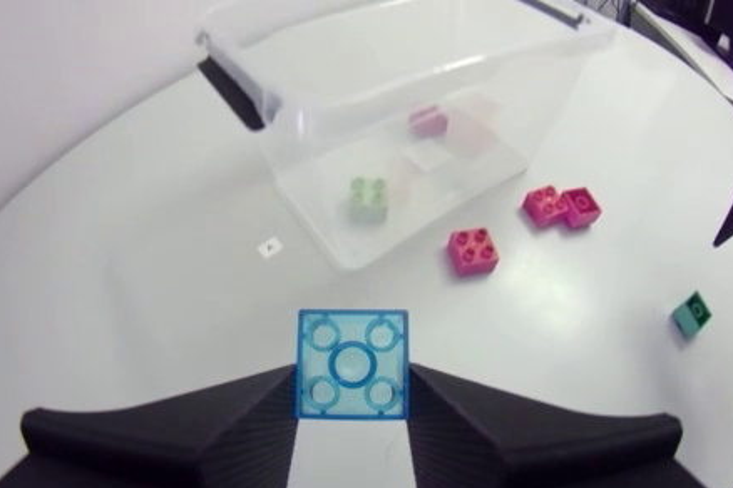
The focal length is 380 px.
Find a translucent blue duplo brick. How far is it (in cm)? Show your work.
Pixel: (352, 366)
Edges: (297, 365), (409, 365)
Apparent size = 409 - 297 = 112 px
Physical size ~ 3.1 cm
Distance = focal length * physical size / apparent size = 380 * 3.1 / 112 = 10.5 cm
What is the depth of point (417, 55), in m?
0.339
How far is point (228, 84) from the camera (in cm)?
18.3
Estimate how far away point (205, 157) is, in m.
0.385
